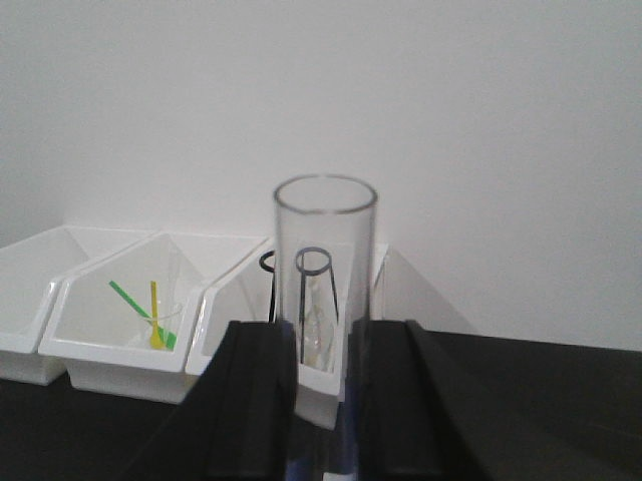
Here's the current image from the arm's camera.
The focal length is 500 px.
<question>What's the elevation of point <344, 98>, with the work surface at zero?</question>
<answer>11.2 inches</answer>
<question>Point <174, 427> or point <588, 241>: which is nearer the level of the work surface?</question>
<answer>point <588, 241></answer>
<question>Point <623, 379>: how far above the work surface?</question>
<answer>0.0 inches</answer>
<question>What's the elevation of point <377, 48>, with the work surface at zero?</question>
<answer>13.3 inches</answer>
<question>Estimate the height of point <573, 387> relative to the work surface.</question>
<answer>0.0 inches</answer>
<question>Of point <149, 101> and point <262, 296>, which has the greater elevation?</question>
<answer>point <149, 101></answer>
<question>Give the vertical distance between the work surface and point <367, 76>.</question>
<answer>12.2 inches</answer>
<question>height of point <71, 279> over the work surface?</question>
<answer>4.4 inches</answer>
